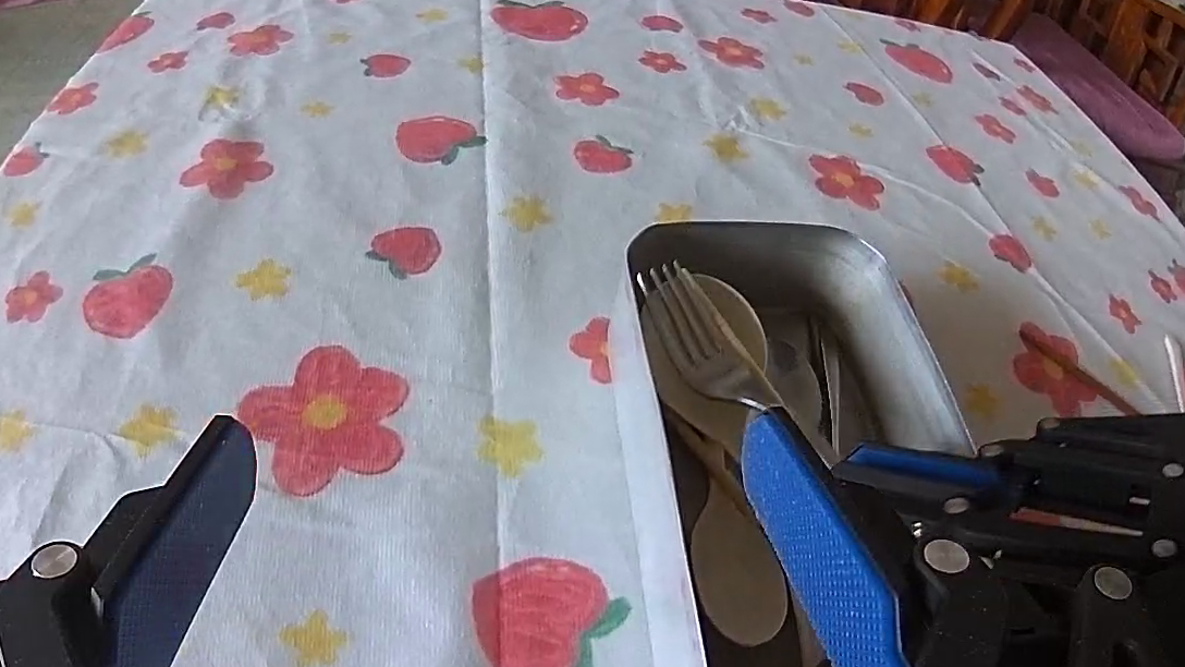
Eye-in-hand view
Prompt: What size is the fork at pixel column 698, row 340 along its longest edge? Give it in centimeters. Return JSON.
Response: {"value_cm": 6.6}

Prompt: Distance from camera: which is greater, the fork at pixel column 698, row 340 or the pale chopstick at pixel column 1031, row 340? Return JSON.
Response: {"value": "pale chopstick"}

